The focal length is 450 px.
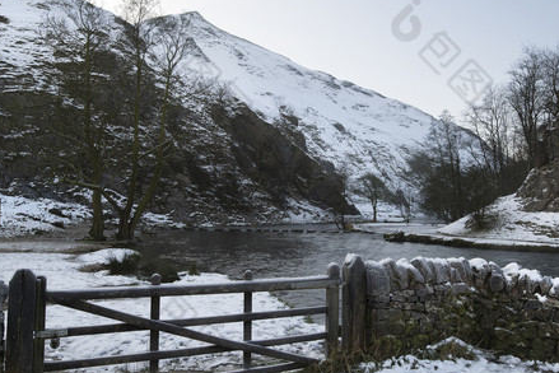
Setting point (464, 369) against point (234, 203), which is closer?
point (464, 369)

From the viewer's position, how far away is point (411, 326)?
6189mm

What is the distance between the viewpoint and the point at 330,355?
5.91 metres

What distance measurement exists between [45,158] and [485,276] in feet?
69.7

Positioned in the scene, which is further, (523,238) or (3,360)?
(523,238)

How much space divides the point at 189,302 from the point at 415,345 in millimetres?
5525

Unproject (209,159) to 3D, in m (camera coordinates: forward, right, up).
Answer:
(57.76, -8.69, 3.36)

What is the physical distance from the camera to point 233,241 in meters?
30.3

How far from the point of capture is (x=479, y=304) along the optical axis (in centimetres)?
690

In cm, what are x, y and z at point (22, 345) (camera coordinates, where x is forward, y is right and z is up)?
(453, -246, -153)

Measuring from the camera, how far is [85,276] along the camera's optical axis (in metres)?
12.1

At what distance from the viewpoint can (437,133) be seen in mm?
50107

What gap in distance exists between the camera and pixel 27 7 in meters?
68.7

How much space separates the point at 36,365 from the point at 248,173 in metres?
59.3

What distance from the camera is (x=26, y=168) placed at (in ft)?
120

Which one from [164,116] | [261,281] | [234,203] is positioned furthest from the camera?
[234,203]

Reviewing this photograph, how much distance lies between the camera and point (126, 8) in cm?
2225

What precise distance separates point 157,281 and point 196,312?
12.8ft

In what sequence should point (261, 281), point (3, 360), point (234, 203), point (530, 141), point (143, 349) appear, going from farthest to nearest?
1. point (234, 203)
2. point (530, 141)
3. point (143, 349)
4. point (261, 281)
5. point (3, 360)

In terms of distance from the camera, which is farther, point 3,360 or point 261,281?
point 261,281

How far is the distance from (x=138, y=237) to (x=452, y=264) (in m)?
23.8

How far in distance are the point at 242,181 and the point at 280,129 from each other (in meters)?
23.0

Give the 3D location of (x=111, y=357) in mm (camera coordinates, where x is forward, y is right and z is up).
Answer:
(4931, -1772, -1819)
